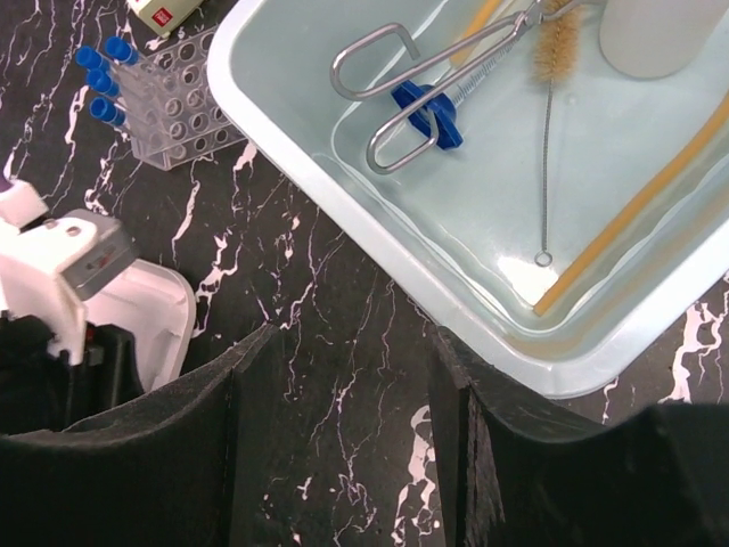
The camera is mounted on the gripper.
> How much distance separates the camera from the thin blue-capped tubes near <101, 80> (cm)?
31.2
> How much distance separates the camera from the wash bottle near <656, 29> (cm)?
25.2
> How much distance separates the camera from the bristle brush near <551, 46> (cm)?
29.3
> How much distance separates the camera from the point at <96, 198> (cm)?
41.7
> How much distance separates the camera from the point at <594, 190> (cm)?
29.8
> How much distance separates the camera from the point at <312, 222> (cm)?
35.6
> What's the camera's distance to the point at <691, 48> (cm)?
26.9
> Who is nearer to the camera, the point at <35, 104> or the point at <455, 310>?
point at <455, 310>
